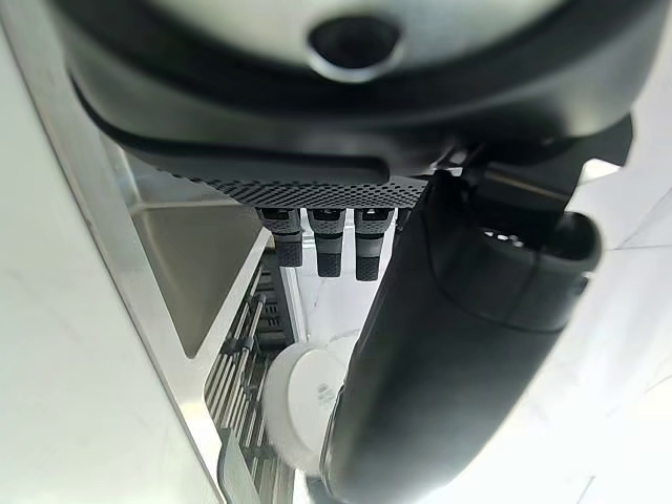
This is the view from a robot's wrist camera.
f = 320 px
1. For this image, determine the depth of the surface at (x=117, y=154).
5.0 inches
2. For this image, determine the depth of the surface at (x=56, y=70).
3.7 inches
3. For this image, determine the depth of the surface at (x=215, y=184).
3.0 inches
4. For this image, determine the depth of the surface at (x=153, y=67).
1.8 inches
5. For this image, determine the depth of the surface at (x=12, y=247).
3.1 inches
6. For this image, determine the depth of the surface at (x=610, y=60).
1.7 inches
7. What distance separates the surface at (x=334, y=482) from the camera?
3.5 inches
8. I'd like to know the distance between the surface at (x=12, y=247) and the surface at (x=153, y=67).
2.8 inches
